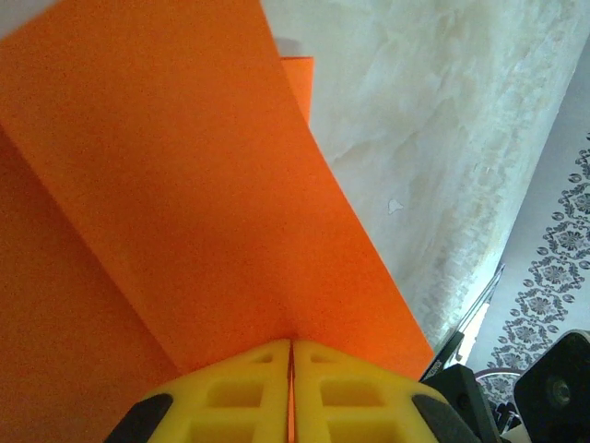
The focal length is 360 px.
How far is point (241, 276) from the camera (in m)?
0.08
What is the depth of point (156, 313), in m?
0.07
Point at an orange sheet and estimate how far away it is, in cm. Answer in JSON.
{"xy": [154, 117], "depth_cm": 6.0}
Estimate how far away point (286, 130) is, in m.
0.07
